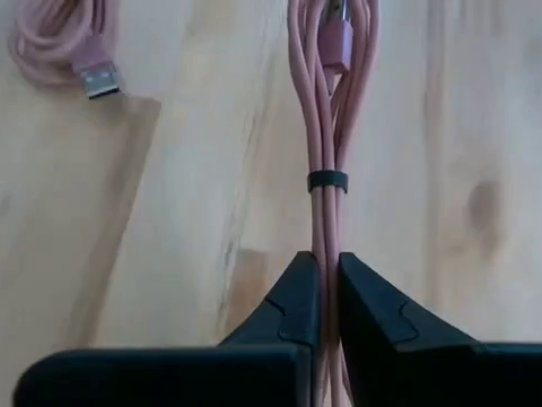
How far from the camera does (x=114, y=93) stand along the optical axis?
154 mm

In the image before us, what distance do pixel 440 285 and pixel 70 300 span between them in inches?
5.91

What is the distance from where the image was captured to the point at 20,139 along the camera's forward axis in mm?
153

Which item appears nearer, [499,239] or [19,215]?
[19,215]

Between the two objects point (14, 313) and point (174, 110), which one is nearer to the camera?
point (14, 313)

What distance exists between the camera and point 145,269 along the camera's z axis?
145mm

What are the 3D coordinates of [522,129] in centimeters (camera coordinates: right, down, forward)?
(13.4, -3.9, 18.5)

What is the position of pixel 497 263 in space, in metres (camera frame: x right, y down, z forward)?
(0.105, 0.028, 0.162)

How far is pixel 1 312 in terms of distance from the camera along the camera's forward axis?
0.447 feet

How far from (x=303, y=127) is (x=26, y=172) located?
4.56 inches

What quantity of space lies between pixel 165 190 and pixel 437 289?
0.125m

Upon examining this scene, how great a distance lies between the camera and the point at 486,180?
17.4 cm

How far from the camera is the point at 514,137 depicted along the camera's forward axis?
18.3 cm

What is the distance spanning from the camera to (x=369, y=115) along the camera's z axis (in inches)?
6.91

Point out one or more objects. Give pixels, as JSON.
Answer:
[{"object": "black tie", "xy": [326, 180]}]

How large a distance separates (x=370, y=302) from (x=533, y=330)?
13.5cm

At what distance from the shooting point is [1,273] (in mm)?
140
